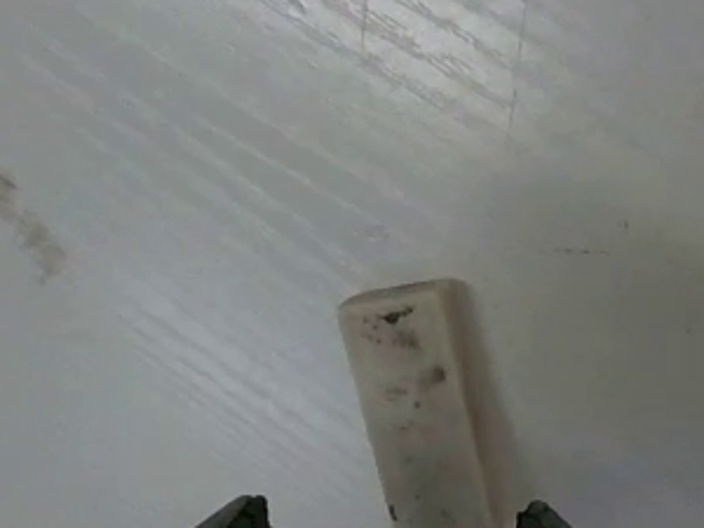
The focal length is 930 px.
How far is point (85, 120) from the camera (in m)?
0.181
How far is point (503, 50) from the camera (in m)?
0.158
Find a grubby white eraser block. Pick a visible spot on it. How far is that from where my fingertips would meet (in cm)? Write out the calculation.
Where the fingertips would meet: at (387, 520), depth ~ 14.9 cm
Grubby white eraser block: at (407, 332), depth ~ 17.0 cm
Forward = object depth - fingertip depth = 17.0 - 14.9 = 2.1 cm
Right of the fingertips ~ 0.3 cm
Down from the fingertips ~ -3.2 cm
Straight-line distance = sqrt(forward**2 + right**2 + down**2) = sqrt(2.1**2 + 0.3**2 + (-3.2)**2) = 3.8 cm
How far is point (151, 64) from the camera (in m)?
0.173
